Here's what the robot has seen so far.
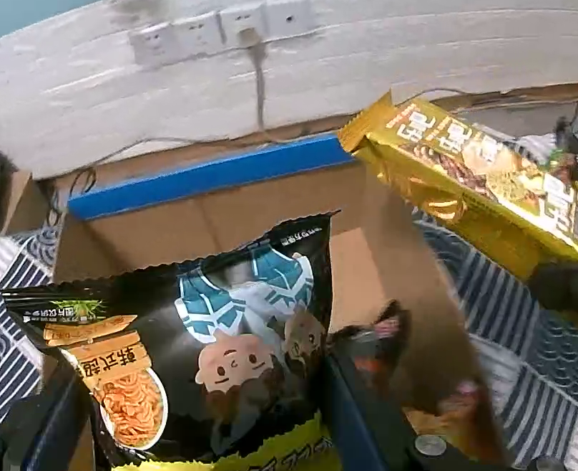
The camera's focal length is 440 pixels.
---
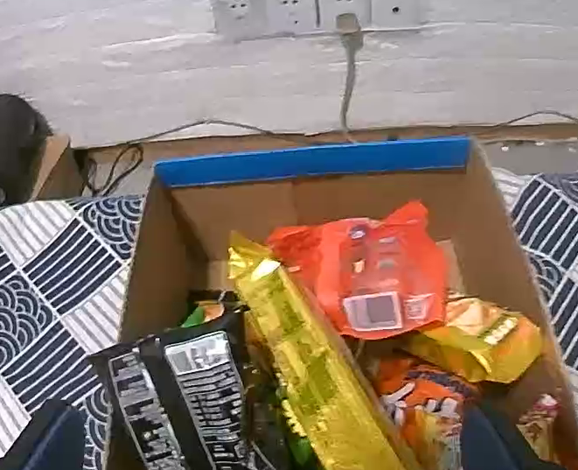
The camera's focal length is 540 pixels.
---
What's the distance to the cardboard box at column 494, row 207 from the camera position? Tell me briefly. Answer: The depth is 323 millimeters.
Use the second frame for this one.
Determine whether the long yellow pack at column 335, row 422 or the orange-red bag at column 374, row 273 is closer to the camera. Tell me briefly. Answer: Closer: the long yellow pack
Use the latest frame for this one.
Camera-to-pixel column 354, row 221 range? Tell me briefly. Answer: Approximately 319 millimeters.
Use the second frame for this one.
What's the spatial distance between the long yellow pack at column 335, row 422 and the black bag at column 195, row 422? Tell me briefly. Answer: 65 millimeters or so.
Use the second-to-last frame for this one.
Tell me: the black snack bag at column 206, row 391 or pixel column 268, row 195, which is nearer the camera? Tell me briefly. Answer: The black snack bag at column 206, row 391 is closest.
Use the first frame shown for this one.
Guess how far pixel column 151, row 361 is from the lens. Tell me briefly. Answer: Looks like 89 millimeters.
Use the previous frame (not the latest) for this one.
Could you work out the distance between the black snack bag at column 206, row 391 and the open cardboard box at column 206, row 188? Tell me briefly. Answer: Roughly 234 millimeters.
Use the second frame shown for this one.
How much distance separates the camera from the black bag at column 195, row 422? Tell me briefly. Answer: Roughly 235 millimeters.
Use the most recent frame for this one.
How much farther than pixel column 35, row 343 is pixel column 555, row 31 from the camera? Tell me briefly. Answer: It's 432 millimeters farther away.
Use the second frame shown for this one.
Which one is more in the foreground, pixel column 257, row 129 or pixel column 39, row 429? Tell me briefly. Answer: pixel column 39, row 429
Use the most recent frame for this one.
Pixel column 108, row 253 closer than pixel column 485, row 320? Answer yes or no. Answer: no
